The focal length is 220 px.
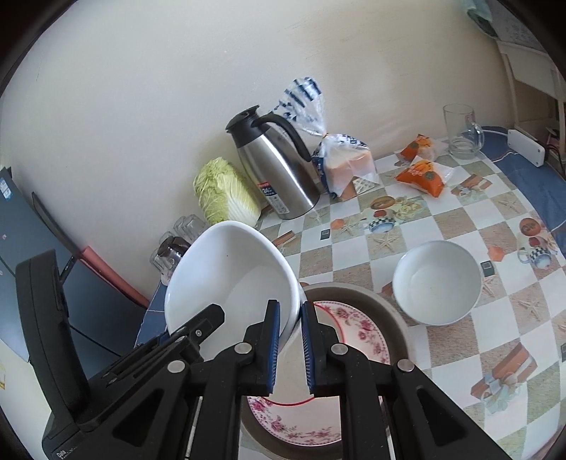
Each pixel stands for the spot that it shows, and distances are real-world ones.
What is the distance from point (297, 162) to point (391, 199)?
22.0 cm

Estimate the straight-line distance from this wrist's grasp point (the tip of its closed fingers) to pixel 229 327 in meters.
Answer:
0.072

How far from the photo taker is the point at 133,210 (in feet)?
2.505

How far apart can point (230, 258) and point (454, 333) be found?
27.2cm

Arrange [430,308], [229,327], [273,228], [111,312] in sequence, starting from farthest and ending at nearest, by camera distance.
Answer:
[111,312], [273,228], [430,308], [229,327]

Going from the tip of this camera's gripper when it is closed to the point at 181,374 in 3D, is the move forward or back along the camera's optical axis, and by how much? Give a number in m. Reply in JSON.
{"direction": "back", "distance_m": 0.070}

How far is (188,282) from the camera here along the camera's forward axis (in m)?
0.166

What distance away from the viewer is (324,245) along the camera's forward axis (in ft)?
1.351

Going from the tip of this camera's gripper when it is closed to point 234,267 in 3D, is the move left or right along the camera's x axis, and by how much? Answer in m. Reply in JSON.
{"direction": "left", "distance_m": 0.046}

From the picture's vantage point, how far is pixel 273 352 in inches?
3.09

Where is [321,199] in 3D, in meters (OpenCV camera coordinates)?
(0.084, -0.121, 0.518)

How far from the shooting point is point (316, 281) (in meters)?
0.369

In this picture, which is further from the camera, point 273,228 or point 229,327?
point 273,228

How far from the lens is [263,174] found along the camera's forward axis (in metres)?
0.455

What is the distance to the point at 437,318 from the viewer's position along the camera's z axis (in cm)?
21.7

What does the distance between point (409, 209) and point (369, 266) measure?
0.458 ft

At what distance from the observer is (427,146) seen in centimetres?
37.5

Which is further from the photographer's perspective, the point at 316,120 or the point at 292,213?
the point at 292,213

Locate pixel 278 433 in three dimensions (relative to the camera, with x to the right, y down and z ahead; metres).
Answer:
(-0.009, 0.204, 0.177)

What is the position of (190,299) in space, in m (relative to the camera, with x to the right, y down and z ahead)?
(-0.081, 0.042, 0.167)

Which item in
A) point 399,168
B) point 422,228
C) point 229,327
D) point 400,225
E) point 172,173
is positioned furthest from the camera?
point 172,173

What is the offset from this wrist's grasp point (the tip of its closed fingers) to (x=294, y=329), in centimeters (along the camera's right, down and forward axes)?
(0.3, 0.8, -1.3)

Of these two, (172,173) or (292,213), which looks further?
(172,173)

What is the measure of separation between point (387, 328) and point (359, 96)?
1.637 ft

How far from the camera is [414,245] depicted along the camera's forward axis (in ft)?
0.999

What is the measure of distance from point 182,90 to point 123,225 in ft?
2.429

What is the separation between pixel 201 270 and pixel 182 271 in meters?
0.017
